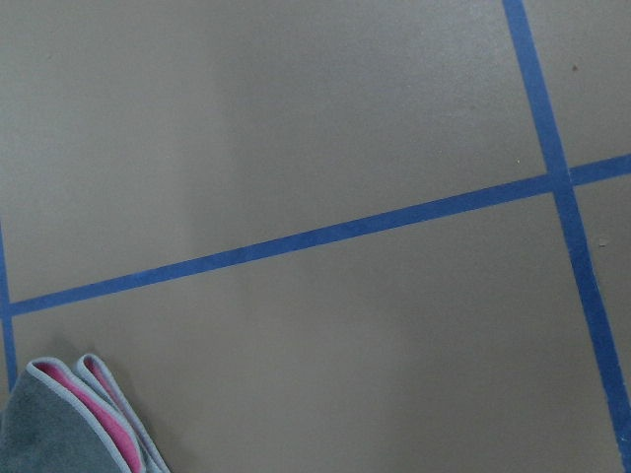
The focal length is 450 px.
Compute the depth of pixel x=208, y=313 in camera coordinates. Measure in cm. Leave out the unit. 30.1
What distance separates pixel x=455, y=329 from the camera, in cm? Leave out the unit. 25.7
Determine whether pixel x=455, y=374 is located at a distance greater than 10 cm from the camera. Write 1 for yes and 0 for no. 1
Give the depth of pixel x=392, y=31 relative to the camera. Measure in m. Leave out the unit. 0.278
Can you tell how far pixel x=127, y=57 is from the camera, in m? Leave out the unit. 0.333
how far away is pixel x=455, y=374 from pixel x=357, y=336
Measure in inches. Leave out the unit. 2.3
